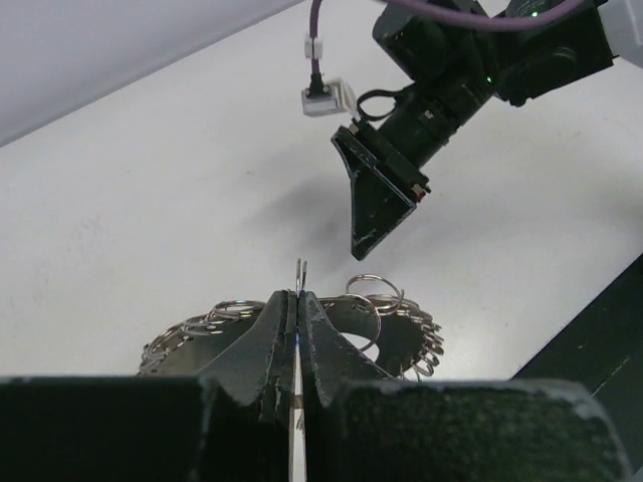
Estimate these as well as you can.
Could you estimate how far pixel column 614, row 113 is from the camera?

Maybe 0.646 m.

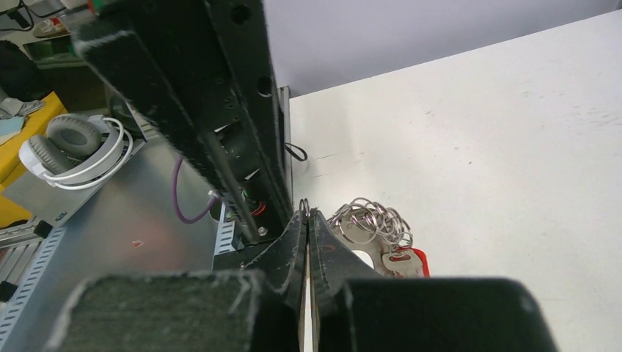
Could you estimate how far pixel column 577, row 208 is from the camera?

Maybe 0.381 m.

